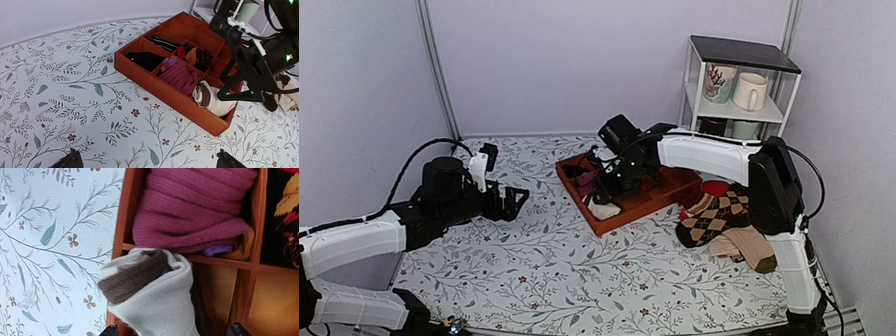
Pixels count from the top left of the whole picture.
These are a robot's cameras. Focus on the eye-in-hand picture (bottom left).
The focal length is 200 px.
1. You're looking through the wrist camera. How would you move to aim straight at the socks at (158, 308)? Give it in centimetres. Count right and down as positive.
[-0.8, -1.0]
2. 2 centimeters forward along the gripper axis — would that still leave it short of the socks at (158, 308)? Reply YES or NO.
NO
